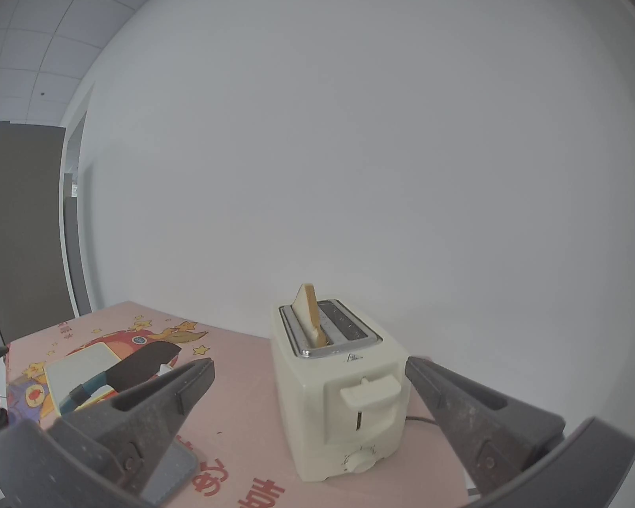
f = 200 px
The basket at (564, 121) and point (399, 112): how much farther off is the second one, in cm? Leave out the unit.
no basket in view

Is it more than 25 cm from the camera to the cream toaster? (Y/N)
N

